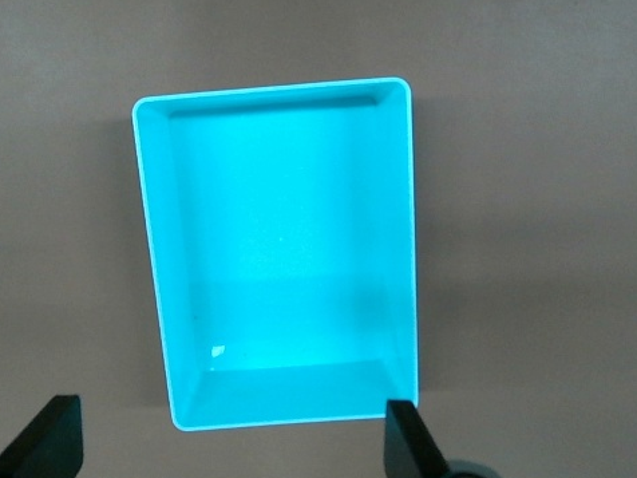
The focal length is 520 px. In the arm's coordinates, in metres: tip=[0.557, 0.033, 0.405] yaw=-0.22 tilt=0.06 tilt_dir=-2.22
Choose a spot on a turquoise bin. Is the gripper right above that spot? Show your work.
Turquoise bin: pixel (279, 192)
Where the gripper would land: (267, 214)
Offset right in the picture: about 0.012 m
Offset up in the picture: about 0.024 m
Picture right, in the arm's axes = (cos(yaw), sin(yaw)) = (cos(-0.22), sin(-0.22)) = (0.976, -0.218)
Picture up, in the arm's axes = (-sin(yaw), cos(yaw)) = (0.218, 0.976)
Move = offset right * picture right + offset up * picture up = 0.012 * (0.976, -0.218) + 0.024 * (0.218, 0.976) = (0.017, 0.021) m
Goal = tip + move = (0.557, 0.033) + (0.017, 0.021) = (0.574, 0.054) m
Distance to move = sqrt(0.017^2 + 0.021^2) = 0.027 m
Lined up (within 0.02 m)? 0.027 >= 0.02, so no
